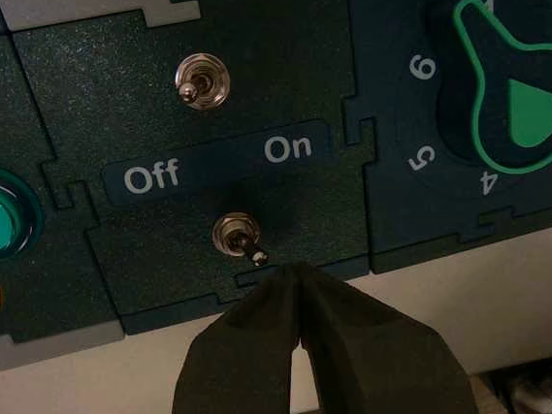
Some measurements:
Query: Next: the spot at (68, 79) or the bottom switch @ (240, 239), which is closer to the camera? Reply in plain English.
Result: Out of the spot at (68, 79) and the bottom switch @ (240, 239), closest to the camera is the spot at (68, 79).
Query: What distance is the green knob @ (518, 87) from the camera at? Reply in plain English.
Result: The camera sees the green knob @ (518, 87) at a depth of 13.1 centimetres.
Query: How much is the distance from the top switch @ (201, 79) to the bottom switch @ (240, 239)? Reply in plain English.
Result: The top switch @ (201, 79) and the bottom switch @ (240, 239) sit about 5.5 centimetres from each other.
